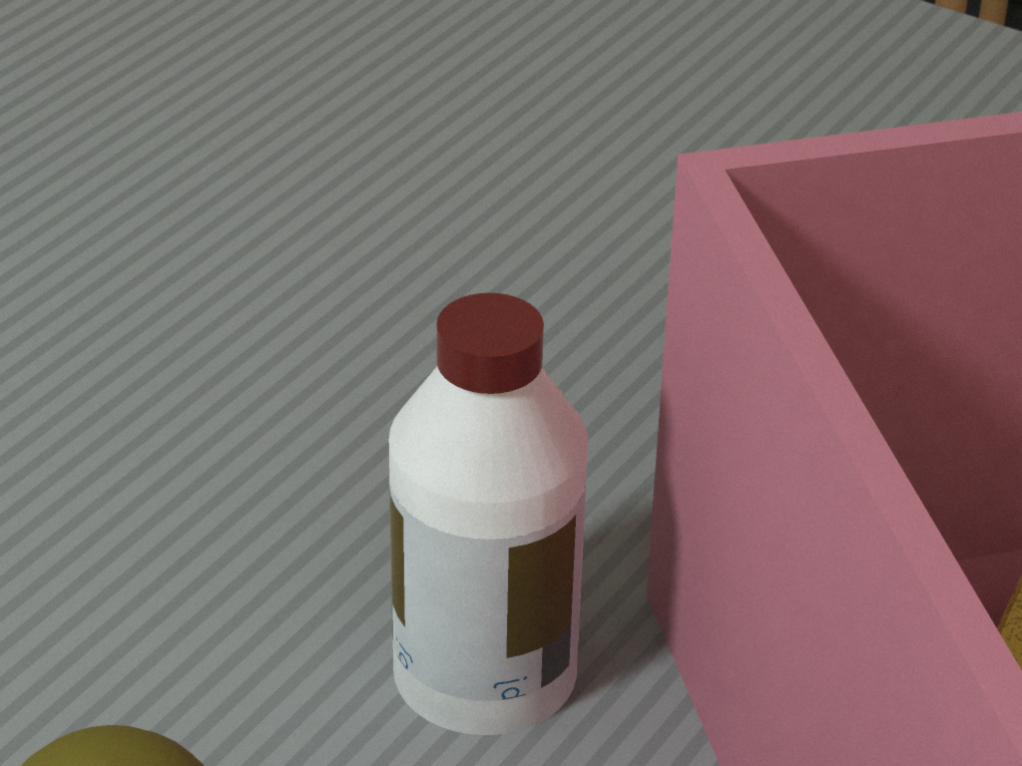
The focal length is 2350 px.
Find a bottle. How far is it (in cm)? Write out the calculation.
Location: (487, 526)
Edge pixels: (390, 514), (584, 514)
Span in the image = 584 - 390 = 194 px
True span: about 5.6 cm
Depth = focal length * true span / span in the image = 2350 * 5.6 / 194 = 67.8 cm
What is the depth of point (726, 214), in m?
0.638
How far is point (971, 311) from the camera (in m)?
0.712
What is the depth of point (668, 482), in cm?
72.0
